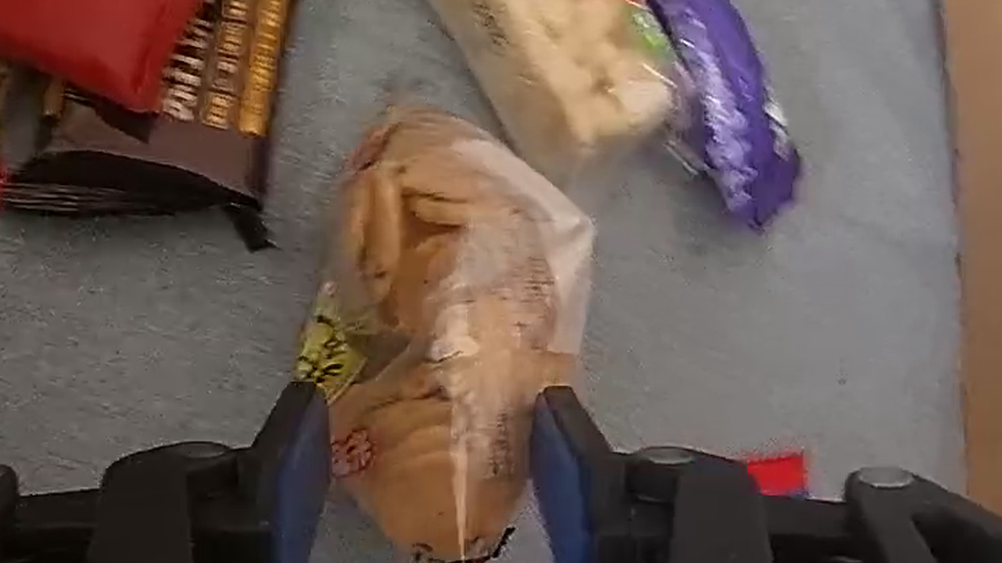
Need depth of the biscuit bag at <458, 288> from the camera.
I'd estimate 146 millimetres.

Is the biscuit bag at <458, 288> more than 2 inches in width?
no

